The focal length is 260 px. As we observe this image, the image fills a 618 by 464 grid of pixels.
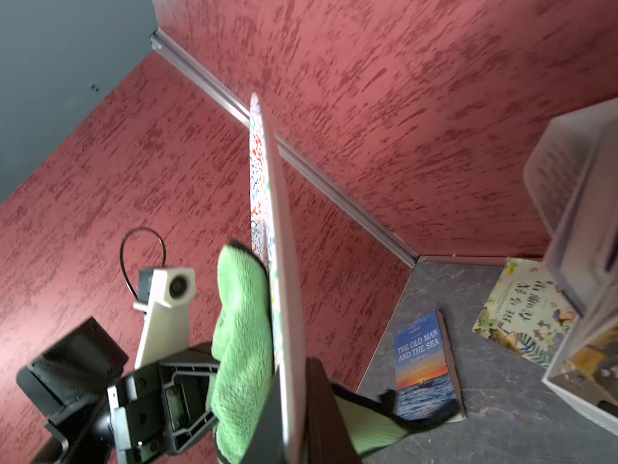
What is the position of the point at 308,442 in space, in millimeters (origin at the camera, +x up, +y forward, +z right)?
(-49, 66, 0)

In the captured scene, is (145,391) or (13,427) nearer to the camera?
(145,391)

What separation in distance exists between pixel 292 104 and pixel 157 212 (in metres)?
0.416

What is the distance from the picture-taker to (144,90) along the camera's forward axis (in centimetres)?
64.4

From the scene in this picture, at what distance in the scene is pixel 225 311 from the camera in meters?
0.179

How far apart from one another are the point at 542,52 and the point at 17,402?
103.5cm

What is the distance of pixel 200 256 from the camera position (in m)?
0.668

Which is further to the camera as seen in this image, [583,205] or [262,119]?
[583,205]

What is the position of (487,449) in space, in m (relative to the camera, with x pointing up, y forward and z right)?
(-0.327, 0.441, 0.286)

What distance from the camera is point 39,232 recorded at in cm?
55.0

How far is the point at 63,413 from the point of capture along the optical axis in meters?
0.229

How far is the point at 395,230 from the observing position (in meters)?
0.828

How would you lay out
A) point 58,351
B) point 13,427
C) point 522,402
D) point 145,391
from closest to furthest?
1. point 145,391
2. point 58,351
3. point 522,402
4. point 13,427

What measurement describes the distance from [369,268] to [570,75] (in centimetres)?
61.8

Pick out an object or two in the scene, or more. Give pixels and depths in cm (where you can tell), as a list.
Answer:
- picture book [523,313]: 50.6 cm
- cloth [242,342]: 16.7 cm
- plate [279,241]

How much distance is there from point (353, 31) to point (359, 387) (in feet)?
2.514

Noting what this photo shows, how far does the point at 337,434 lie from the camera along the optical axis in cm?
6.4

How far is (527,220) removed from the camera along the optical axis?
50.5cm
